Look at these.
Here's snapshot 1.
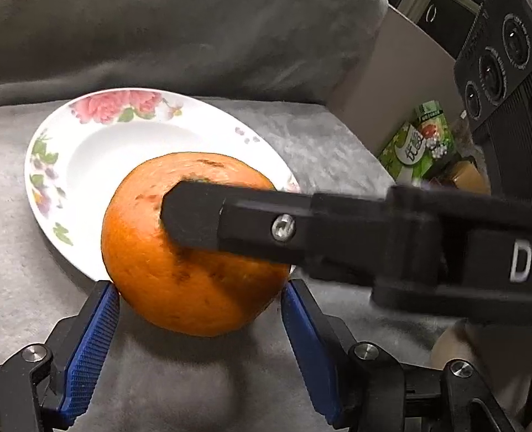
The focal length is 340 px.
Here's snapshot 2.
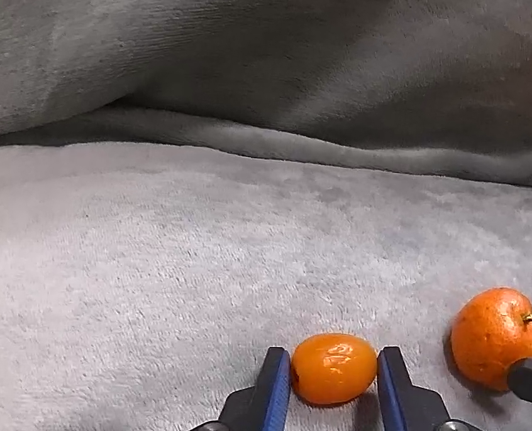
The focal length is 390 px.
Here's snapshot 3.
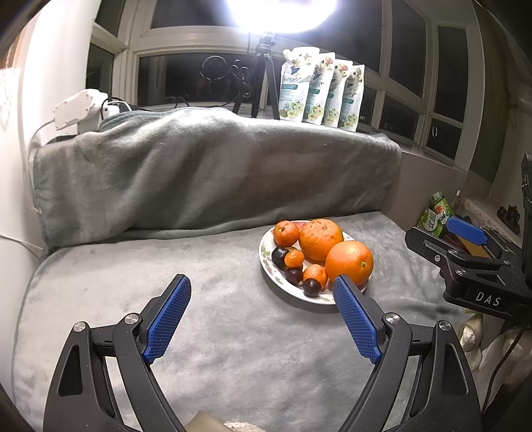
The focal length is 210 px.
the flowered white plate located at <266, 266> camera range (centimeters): 27.4
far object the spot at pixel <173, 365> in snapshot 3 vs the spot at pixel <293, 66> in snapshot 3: spot at pixel <293, 66> in snapshot 3
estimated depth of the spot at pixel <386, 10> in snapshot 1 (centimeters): 38.2
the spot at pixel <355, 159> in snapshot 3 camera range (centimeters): 39.8
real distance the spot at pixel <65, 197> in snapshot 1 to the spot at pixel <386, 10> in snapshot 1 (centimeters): 44.5
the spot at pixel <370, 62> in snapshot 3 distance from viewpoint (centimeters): 96.3
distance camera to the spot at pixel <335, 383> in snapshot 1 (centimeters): 7.3
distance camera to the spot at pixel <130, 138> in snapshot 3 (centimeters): 23.9
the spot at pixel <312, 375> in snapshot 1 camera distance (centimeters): 8.7
